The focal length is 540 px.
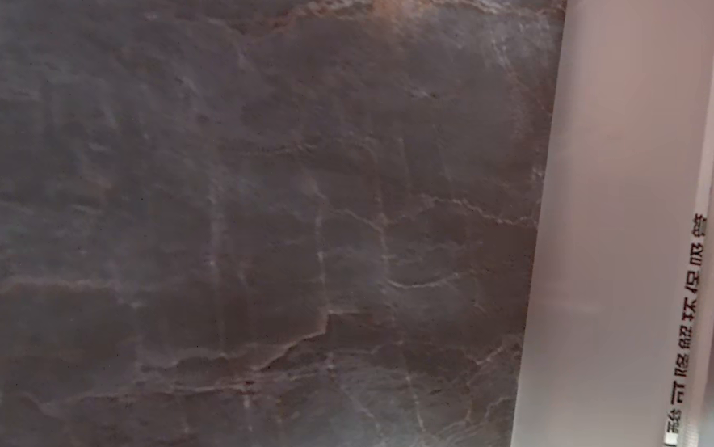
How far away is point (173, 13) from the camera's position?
0.13 m

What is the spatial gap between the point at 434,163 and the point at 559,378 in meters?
0.06

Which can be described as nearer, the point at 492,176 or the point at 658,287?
the point at 658,287

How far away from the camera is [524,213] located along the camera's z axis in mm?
141

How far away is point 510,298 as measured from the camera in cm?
13.9

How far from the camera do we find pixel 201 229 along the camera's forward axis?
130 millimetres

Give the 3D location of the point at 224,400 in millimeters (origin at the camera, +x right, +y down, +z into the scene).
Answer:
(-27, 36, 128)

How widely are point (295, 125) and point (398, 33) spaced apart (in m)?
0.03

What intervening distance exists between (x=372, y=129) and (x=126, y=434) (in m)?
0.08

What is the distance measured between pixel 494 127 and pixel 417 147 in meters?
0.02

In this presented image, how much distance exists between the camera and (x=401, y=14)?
13.9cm

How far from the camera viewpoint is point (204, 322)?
12.8cm

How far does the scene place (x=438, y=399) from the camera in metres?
0.13

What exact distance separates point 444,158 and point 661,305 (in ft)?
0.22

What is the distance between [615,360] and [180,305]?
0.09 meters

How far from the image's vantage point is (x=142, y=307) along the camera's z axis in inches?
5.00

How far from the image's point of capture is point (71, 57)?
0.13 metres

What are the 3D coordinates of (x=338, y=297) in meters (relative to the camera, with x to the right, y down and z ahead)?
(-0.003, 0.016, 0.133)

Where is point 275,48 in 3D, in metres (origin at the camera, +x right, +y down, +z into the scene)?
(-0.015, -0.035, 0.134)

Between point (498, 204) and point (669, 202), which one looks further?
point (498, 204)
